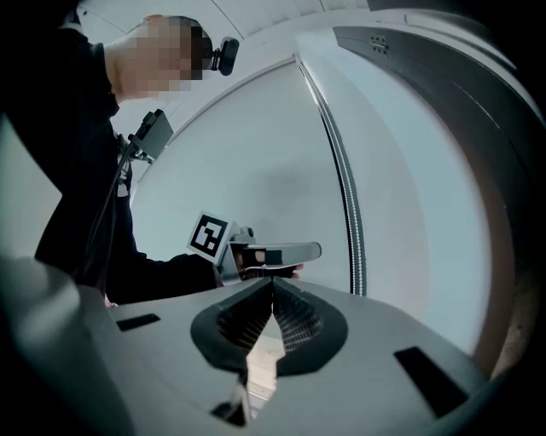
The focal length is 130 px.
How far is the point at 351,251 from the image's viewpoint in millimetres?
296

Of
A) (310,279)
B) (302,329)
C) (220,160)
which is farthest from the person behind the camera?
(220,160)

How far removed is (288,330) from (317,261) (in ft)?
0.942

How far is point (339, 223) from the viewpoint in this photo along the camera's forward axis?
34.0 centimetres

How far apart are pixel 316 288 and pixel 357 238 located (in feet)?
0.907

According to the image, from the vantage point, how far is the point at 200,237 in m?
0.173

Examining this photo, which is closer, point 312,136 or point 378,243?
point 378,243

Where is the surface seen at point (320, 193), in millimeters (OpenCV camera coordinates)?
(143, -66, 378)

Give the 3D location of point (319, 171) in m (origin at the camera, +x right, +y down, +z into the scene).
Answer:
(0.149, -0.142, 0.392)

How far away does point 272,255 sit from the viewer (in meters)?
0.170

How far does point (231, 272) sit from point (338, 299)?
12.6cm

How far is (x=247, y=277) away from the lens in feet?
0.561

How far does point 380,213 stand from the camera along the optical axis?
0.274 metres

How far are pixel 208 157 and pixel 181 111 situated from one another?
1.055 m

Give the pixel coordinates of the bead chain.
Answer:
(350, 214)

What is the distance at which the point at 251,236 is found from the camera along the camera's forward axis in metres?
0.231

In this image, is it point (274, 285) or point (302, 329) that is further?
point (274, 285)

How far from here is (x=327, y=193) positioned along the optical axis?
37.0 centimetres
